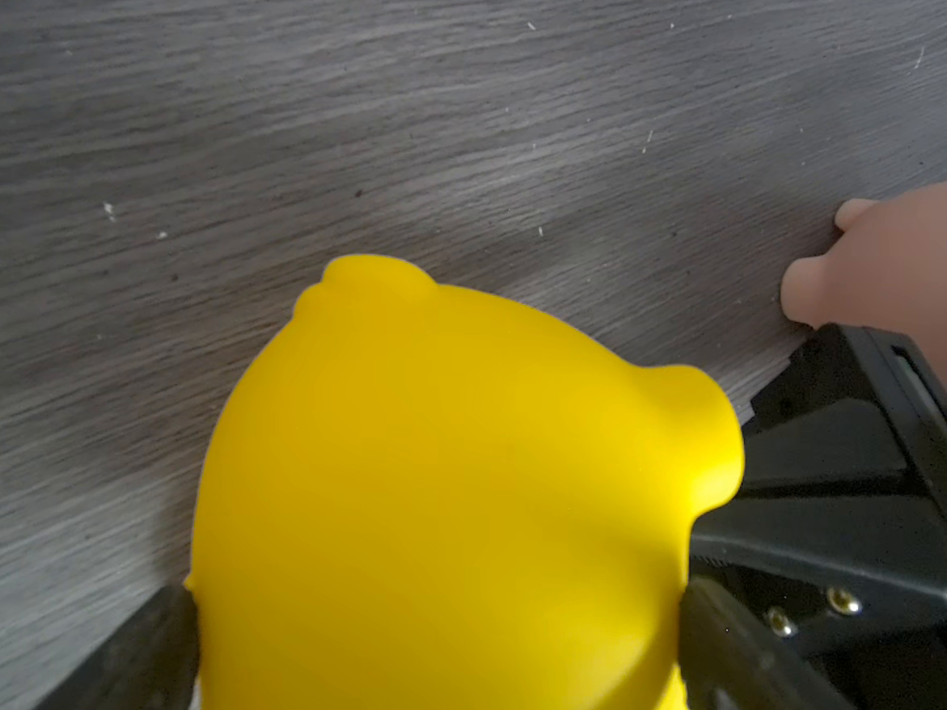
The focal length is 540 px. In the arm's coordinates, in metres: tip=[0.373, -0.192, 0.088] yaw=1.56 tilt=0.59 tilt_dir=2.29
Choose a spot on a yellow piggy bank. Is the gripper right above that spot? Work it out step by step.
Yellow piggy bank: at (458, 480)
Going straight down, the gripper lands at: (427, 616)
Gap right in the image ~ 0.000 m
Gap up in the image ~ 0.027 m
Image right, in the arm's axes = (cos(yaw), sin(yaw)) = (cos(1.56), sin(1.56)) = (0.011, 1.000)
Image up, in the arm's axes = (-sin(yaw), cos(yaw)) = (-1.000, 0.011)
Move = gap right * image right + gap up * image up = 0.000 * (0.011, 1.000) + 0.027 * (-1.000, 0.011) = (-0.027, 0.000) m
New position = tip + move = (0.373, -0.192) + (-0.027, 0.000) = (0.346, -0.192) m
Distance to move = sqrt((-0.027)**2 + 0.000**2) = 0.027 m
Lined up (within 0.02 m)? 0.027 >= 0.02, so no
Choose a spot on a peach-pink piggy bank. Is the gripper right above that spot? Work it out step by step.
Peach-pink piggy bank: at (932, 258)
Going straight down, the gripper lands at: (427, 616)
Gap right in the image ~ 0.214 m
Gap up in the image ~ 0.058 m
Image right, in the arm's axes = (cos(yaw), sin(yaw)) = (cos(1.56), sin(1.56)) = (0.011, 1.000)
Image up, in the arm's axes = (-sin(yaw), cos(yaw)) = (-1.000, 0.011)
Move = gap right * image right + gap up * image up = 0.214 * (0.011, 1.000) + 0.058 * (-1.000, 0.011) = (-0.056, 0.215) m
New position = tip + move = (0.373, -0.192) + (-0.056, 0.215) = (0.317, 0.023) m
Distance to move = sqrt((-0.056)**2 + 0.215**2) = 0.222 m
Lined up (within 0.02 m)? 0.222 >= 0.02, so no
